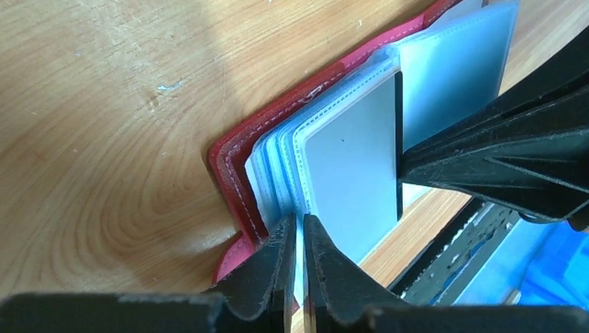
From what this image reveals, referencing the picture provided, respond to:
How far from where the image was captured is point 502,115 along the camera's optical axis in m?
0.162

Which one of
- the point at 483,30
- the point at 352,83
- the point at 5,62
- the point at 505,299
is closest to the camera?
the point at 5,62

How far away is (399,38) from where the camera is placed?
0.155m

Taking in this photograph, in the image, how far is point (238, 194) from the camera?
0.420ft

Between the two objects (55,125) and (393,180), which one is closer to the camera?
(55,125)

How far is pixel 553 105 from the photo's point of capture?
0.150m

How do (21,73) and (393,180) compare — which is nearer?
(21,73)

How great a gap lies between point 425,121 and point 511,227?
0.316 m

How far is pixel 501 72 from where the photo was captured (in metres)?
0.192

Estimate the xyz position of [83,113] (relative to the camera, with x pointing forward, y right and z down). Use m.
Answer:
(0.091, -0.048, -0.012)

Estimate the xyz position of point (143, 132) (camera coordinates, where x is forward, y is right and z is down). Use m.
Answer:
(0.103, -0.039, -0.009)

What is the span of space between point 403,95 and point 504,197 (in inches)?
2.79

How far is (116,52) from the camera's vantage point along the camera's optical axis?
0.091m

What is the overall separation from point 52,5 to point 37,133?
0.027 meters

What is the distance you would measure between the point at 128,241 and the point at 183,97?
44 millimetres

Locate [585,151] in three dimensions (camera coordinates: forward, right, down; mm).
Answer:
(161, 121, -6)

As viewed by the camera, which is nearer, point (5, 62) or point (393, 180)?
point (5, 62)

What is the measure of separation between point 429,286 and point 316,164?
0.817 feet

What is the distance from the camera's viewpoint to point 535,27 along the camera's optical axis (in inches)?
10.26

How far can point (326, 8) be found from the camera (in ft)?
0.422

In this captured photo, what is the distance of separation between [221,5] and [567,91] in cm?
13.6

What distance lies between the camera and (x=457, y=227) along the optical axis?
0.334m

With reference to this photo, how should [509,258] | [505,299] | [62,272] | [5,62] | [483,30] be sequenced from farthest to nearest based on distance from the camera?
[505,299]
[509,258]
[483,30]
[62,272]
[5,62]
